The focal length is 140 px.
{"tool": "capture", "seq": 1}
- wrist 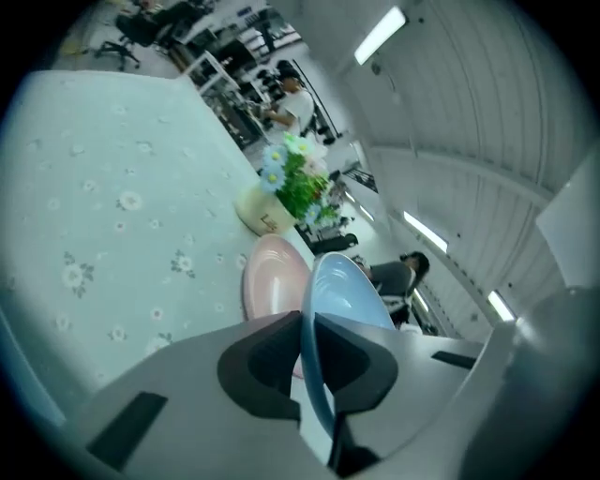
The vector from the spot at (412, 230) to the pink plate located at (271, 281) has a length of 3.886 m.
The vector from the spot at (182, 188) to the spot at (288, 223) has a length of 0.175 m.
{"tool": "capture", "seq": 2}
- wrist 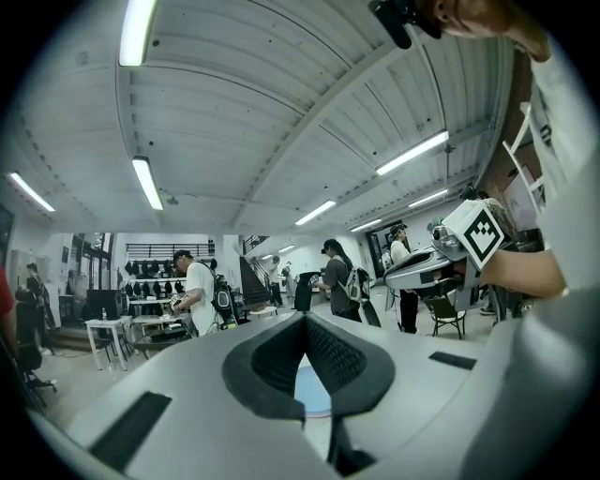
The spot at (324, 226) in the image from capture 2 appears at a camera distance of 4.966 m.
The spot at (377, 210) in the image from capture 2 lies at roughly 4.504 m from the camera.
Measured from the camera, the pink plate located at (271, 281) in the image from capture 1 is 0.237 m away.
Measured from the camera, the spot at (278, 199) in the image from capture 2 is 3.055 m away.
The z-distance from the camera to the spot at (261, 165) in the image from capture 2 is 1.993 m.
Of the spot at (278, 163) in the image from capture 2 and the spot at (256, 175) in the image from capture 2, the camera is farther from the spot at (256, 175) in the image from capture 2.
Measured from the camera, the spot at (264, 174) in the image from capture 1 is 0.174 m away.
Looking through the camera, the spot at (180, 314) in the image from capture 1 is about 0.091 m away.
